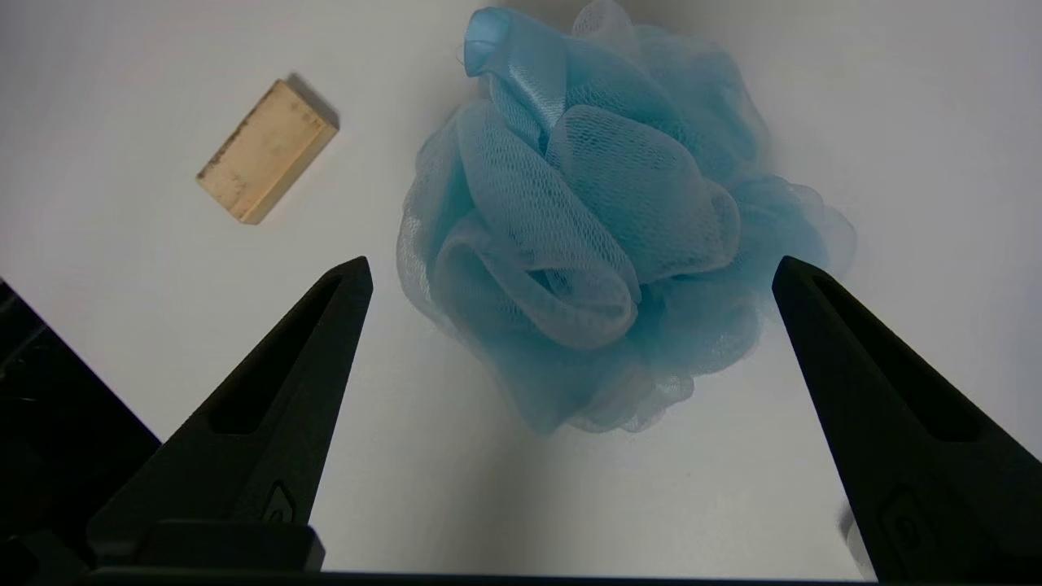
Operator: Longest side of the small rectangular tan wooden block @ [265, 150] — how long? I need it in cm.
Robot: 6.8
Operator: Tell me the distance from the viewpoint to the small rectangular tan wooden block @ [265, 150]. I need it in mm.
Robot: 236
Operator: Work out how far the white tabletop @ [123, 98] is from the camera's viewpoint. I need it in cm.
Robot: 25.1
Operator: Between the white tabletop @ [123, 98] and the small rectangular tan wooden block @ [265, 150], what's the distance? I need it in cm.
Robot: 8.3
